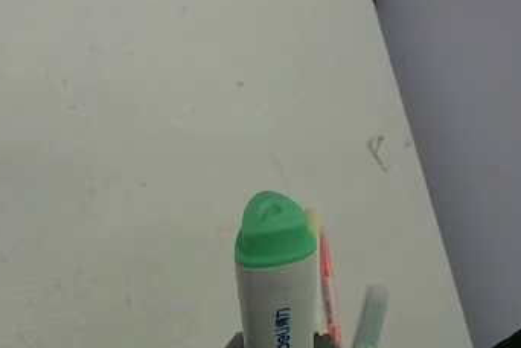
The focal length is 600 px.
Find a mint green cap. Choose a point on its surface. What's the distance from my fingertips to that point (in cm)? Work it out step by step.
Where the fingertips would meet: pixel (293, 341), depth ≈ 14.8 cm
Mint green cap: pixel (274, 237), depth ≈ 10.3 cm
Forward = object depth - fingertip depth = 10.3 - 14.8 = -4.5 cm
Right of the fingertips ≈ -0.1 cm
Down from the fingertips ≈ -2.5 cm
Distance = sqrt(forward^2 + right^2 + down^2) = sqrt((-4.5)^2 + (-0.1)^2 + (-2.5)^2) = 5.1 cm
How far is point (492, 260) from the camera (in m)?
0.796
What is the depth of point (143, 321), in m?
0.435
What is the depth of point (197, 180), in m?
0.503
